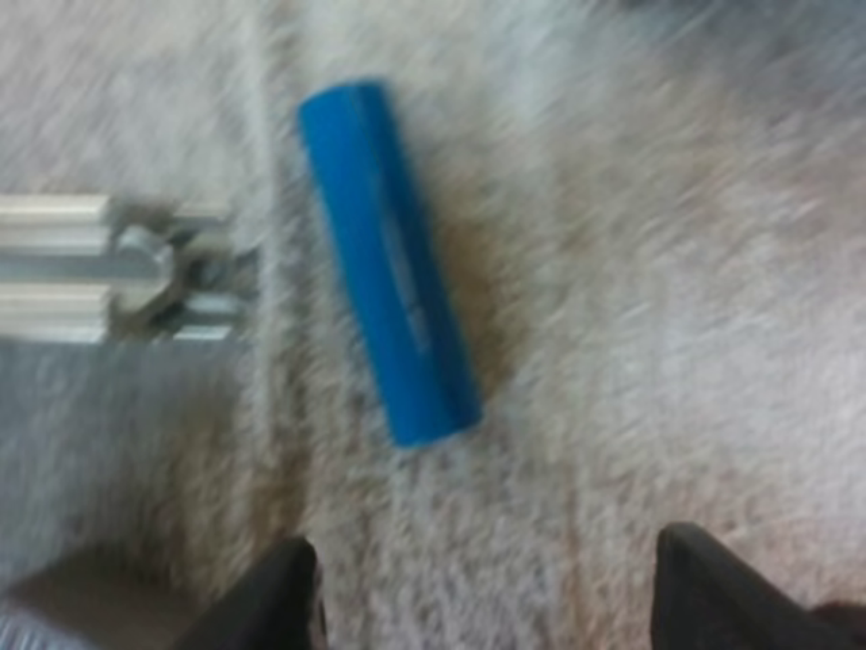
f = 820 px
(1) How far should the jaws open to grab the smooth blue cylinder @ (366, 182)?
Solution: Maybe 1.7 cm.
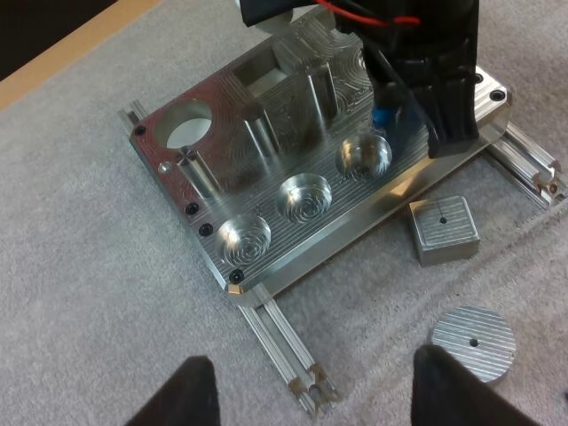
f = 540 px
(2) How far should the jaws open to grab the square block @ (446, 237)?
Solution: Maybe 4.1 cm.
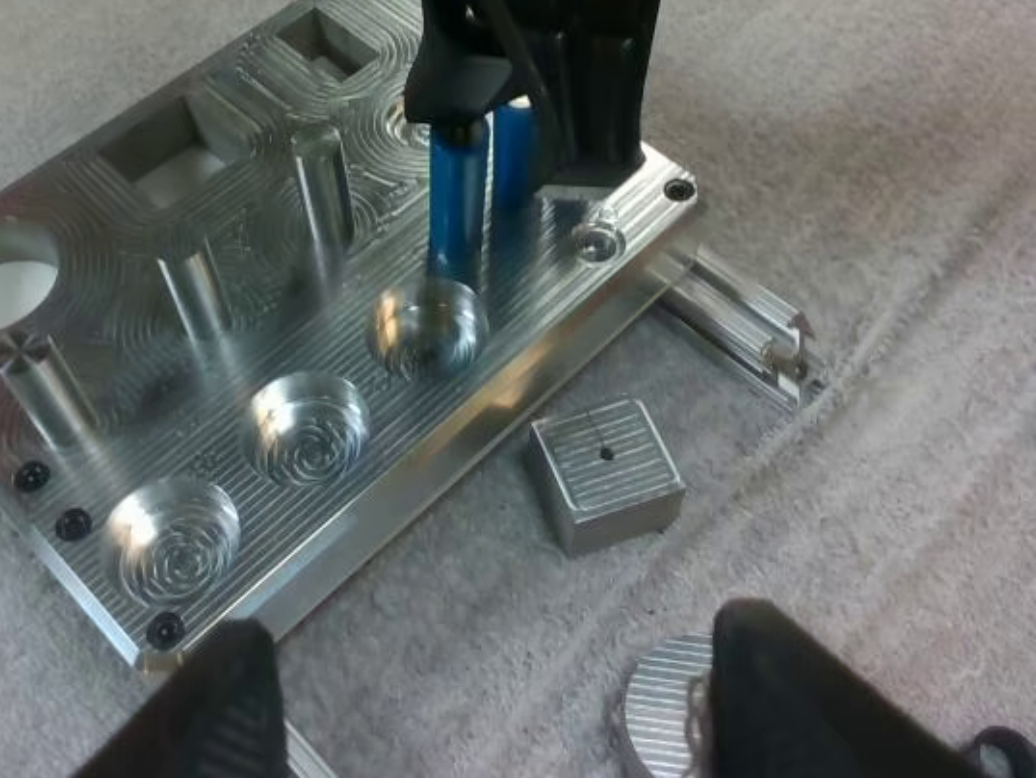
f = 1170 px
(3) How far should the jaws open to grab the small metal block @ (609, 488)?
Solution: Maybe 4.4 cm.
